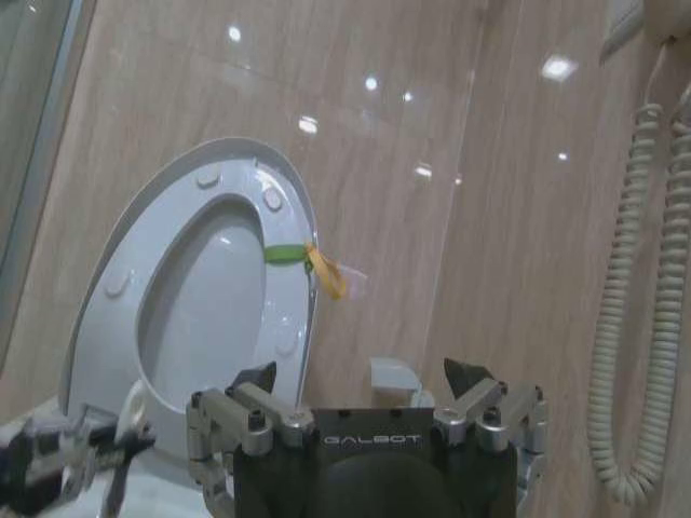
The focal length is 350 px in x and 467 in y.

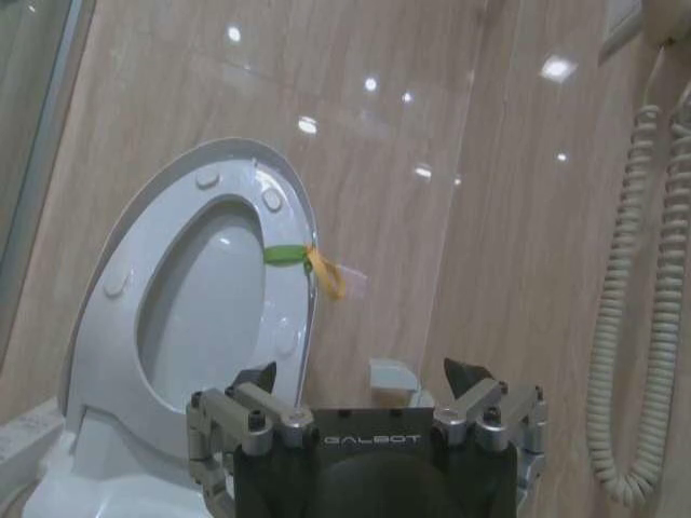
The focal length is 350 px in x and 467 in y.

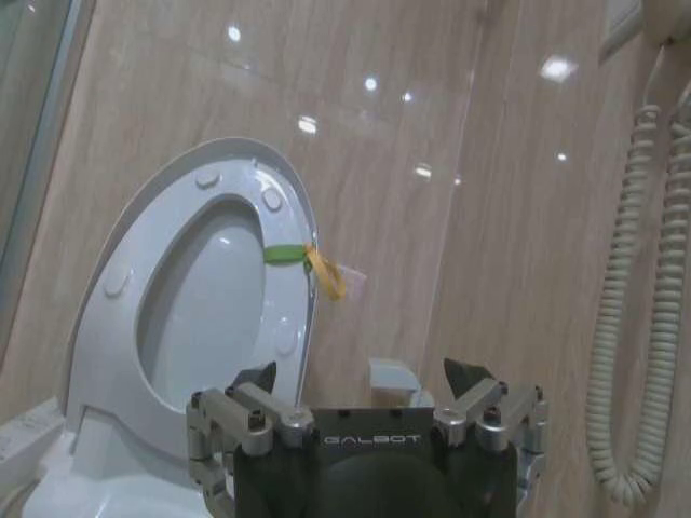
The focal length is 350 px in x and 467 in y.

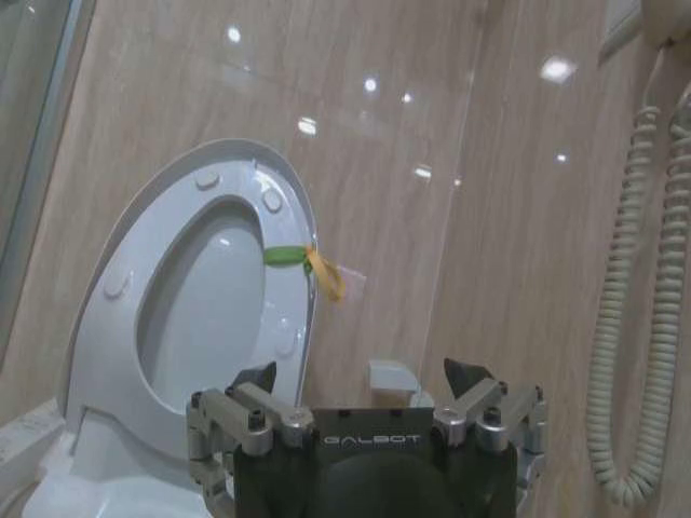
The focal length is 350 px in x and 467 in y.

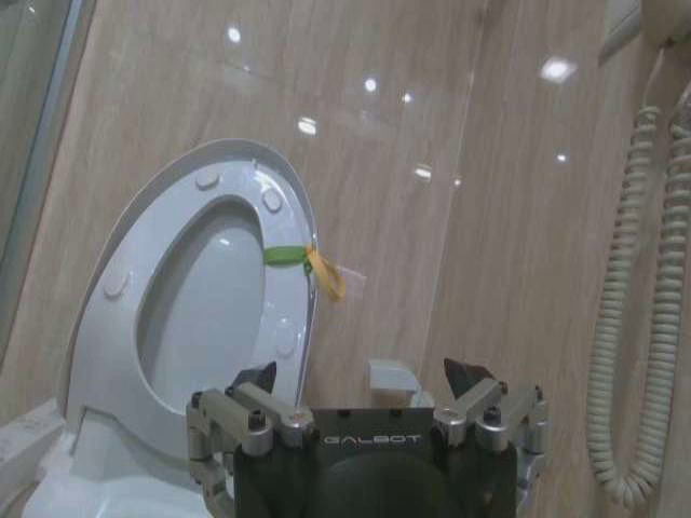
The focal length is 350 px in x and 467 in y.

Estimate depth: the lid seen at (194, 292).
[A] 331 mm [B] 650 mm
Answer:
[B]
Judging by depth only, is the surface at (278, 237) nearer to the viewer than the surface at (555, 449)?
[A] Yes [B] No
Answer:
[B]
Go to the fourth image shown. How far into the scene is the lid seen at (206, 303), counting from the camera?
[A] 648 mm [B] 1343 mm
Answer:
[A]
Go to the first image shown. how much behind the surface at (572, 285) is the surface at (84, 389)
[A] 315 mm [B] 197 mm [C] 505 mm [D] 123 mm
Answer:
[D]
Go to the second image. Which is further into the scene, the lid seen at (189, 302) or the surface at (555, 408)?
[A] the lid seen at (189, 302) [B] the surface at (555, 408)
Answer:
[A]
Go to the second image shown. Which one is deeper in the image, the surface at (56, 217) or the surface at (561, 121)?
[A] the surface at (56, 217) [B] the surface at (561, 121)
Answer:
[A]
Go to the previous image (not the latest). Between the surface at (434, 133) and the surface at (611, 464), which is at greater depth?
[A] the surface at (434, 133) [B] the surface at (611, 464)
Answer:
[A]
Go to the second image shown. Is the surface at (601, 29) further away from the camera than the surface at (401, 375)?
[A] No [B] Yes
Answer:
[A]
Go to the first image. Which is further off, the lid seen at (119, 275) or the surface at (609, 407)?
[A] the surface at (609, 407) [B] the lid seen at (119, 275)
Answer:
[B]
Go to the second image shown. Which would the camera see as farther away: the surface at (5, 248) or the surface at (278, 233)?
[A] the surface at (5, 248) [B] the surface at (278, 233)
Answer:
[A]
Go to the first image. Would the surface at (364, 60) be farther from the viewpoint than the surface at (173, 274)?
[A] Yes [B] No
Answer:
[A]
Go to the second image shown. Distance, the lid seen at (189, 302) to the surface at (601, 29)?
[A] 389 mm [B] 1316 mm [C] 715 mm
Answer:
[C]
